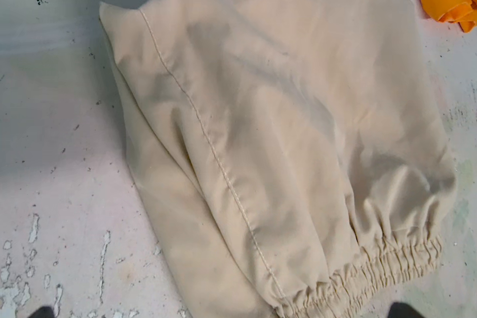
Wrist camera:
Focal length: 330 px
- distance, fingertips to the stitched hem at pixel (317, 315): 18.4 cm
- distance, fingertips to the beige cloth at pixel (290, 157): 15.5 cm
